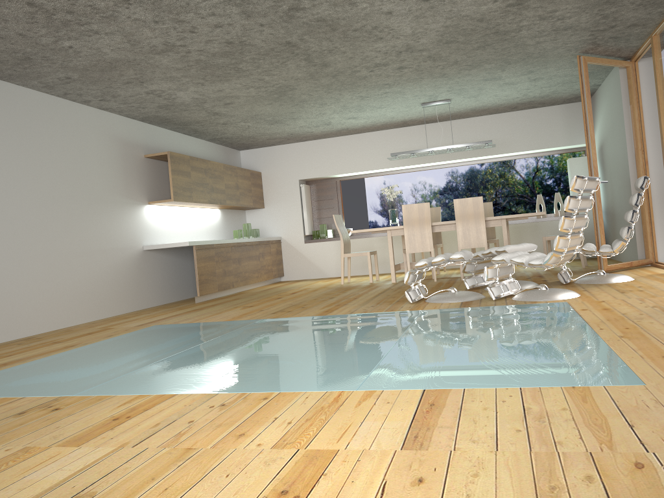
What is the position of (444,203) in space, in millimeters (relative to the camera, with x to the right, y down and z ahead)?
(1959, -485, 10010)

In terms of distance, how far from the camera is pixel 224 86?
6354 mm

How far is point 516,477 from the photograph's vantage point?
145cm

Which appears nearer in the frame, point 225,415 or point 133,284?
point 225,415

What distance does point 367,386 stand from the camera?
8.15 feet

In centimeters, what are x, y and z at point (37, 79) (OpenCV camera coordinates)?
(-283, -147, 553)

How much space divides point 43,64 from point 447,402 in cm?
475

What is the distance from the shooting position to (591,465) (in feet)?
4.86

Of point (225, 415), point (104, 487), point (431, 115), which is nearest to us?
point (104, 487)

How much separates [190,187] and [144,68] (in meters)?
2.63

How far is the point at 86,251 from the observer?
20.9ft

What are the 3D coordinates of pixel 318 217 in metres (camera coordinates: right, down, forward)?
(-0.24, -0.26, 10.57)

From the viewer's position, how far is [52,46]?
4736mm

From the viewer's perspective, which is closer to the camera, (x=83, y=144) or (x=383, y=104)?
(x=83, y=144)

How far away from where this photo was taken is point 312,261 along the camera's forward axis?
33.5 feet

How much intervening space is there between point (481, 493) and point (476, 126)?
8628 mm

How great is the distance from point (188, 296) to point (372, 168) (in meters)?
3.78

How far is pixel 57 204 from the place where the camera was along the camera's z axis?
237 inches

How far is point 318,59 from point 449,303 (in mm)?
2696

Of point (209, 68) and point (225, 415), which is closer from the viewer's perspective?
point (225, 415)

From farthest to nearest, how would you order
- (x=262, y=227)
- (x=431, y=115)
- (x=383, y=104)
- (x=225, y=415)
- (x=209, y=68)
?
(x=262, y=227)
(x=431, y=115)
(x=383, y=104)
(x=209, y=68)
(x=225, y=415)

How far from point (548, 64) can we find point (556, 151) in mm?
3102

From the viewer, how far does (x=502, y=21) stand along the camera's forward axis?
5.12 meters
